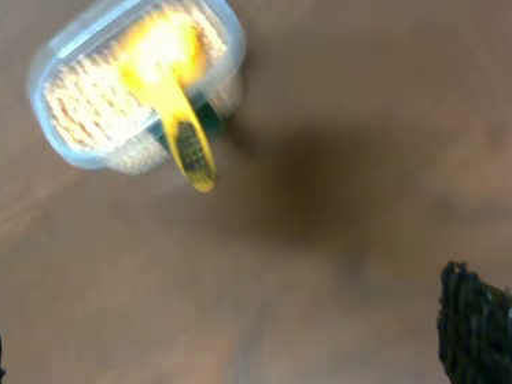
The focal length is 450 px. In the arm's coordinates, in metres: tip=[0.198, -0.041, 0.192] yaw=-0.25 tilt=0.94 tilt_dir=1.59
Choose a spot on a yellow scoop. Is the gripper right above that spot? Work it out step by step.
Yellow scoop: at (165, 58)
Going straight down, the gripper lands at: (318, 370)
Error right in the picture: about -0.083 m
Error up in the picture: about 0.212 m
Picture right, in the arm's axes = (cos(yaw), sin(yaw)) = (cos(-0.25), sin(-0.25)) = (0.969, -0.247)
Picture up, in the arm's axes = (-sin(yaw), cos(yaw)) = (0.247, 0.969)
Move = error right * picture right + error up * picture up = -0.083 * (0.969, -0.247) + 0.212 * (0.247, 0.969) = (-0.028, 0.226) m
Goal = tip + move = (0.198, -0.041) + (-0.028, 0.226) = (0.170, 0.185) m
Length of the move = sqrt((-0.028)^2 + 0.226^2) = 0.228 m
Lined up (within 0.02 m)? 0.228 >= 0.02, so no
